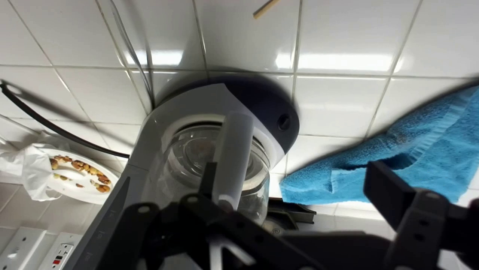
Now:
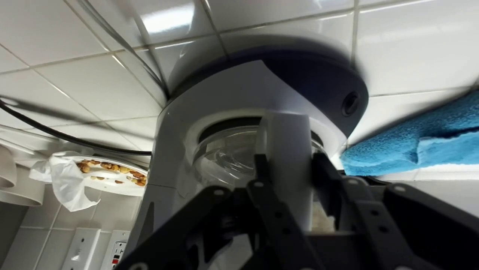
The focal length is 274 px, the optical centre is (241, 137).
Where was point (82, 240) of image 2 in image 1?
[23, 239]
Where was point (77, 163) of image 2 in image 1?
[49, 158]
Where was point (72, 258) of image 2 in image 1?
[8, 256]
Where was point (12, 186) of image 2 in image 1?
out of view
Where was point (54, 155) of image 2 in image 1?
[32, 145]
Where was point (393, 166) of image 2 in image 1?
[318, 197]
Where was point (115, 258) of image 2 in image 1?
[56, 259]
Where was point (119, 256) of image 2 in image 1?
[62, 257]
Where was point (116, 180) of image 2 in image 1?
[77, 184]
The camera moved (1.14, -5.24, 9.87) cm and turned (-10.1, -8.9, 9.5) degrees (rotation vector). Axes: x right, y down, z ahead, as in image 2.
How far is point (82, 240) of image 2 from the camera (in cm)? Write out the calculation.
In image 1: (23, 239)
Lens distortion: small
Corrected for the turn = (23, 239) rotated by (10.1, 8.9, -9.5) degrees = (107, 206)
Shift in y = 206 - 240 = -34 px
Pixels from centre = 206 - 137 = 69 px
Depth = (focal length * move down - pixels from centre * move ahead) / shift = (274 * (-5.24) - 69 * 9.87) / (-34) = (-1435.76 - 681.03) / (-34) = -2116.79 / (-34) = 62.3 cm
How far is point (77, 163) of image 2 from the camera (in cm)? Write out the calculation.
In image 1: (49, 158)
Lens distortion: small
Corrected for the turn = (49, 158) rotated by (10.1, 8.9, -9.5) degrees = (109, 135)
Shift in x = 109 - 77 = 32 px
Pixels from centre = 109 - 241 = -132 px
Depth = (focal length * move right - pixels from centre * move ahead) / shift = (274 * 1.14 - (-132) * 9.87) / 32 = (312.36 - (-1302.84)) / 32 = 1615.2 / 32 = 50.5 cm
